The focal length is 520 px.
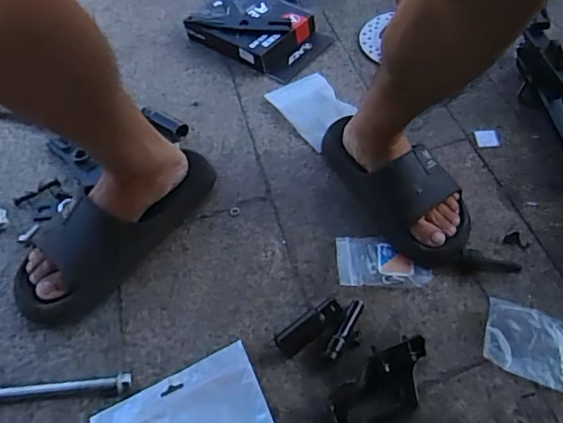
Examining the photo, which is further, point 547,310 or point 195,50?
point 195,50

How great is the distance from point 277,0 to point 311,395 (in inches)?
26.07

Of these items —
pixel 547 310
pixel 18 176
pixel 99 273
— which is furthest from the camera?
pixel 18 176

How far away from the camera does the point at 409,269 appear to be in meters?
0.639

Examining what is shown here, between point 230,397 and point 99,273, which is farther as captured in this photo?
point 99,273

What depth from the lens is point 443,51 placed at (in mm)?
460

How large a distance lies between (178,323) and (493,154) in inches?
18.63

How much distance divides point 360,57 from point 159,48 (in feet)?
1.145

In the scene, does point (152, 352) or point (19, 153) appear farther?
point (19, 153)

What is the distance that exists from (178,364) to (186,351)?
0.015 metres

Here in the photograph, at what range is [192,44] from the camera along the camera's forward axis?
0.942m

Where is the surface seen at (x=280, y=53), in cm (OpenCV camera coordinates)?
(0.1, -27.0, 87.9)

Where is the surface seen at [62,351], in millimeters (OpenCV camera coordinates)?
(-226, 145, 652)

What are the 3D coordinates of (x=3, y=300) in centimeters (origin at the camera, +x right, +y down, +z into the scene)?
(-30.9, 9.5, 70.1)

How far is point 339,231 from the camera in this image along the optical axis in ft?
2.249

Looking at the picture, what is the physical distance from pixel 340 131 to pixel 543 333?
374 millimetres

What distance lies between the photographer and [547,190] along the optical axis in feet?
2.233

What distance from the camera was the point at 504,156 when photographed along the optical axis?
72.1cm

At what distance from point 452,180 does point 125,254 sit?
16.37 inches

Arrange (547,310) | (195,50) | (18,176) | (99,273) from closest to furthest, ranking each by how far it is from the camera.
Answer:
(547,310) → (99,273) → (18,176) → (195,50)

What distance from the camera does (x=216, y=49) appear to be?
0.890 meters

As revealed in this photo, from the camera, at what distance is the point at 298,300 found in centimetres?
63.8

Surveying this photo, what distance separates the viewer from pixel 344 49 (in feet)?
2.927
